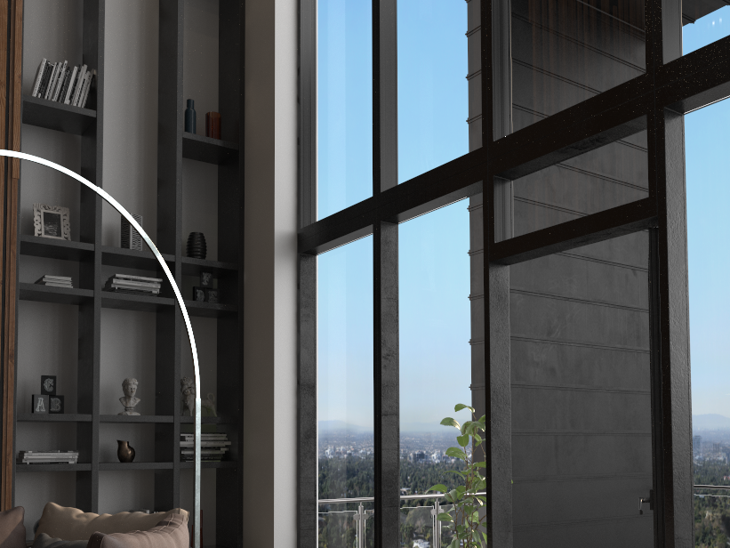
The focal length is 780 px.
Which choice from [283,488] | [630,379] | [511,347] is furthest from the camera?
[630,379]

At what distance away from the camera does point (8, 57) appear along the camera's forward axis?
451cm

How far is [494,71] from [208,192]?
8.28 feet

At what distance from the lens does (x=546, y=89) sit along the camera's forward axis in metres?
3.61

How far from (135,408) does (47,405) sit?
2.04 feet

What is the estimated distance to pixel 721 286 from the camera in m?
2.78

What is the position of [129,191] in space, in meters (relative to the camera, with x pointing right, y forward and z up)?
(-1.56, 5.27, 0.54)

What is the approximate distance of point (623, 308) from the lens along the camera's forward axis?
7.85 m

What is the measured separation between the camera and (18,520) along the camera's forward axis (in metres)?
3.18

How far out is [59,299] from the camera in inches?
186

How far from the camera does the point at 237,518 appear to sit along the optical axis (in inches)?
193

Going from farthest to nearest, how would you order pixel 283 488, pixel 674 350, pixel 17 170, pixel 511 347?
pixel 511 347
pixel 283 488
pixel 17 170
pixel 674 350

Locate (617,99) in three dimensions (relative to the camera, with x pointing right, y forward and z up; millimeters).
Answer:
(961, 3150, 651)

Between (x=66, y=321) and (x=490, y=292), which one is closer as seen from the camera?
(x=490, y=292)

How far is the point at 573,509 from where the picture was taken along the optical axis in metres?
6.99

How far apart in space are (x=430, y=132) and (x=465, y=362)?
1250 mm

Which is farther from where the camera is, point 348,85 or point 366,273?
point 348,85

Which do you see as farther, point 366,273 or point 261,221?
point 261,221

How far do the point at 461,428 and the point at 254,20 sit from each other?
323cm

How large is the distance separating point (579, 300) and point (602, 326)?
40 centimetres

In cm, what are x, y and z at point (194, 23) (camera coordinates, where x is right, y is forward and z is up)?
(-120, 580, 173)

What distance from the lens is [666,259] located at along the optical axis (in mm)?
2857

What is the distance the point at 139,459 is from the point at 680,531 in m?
3.46
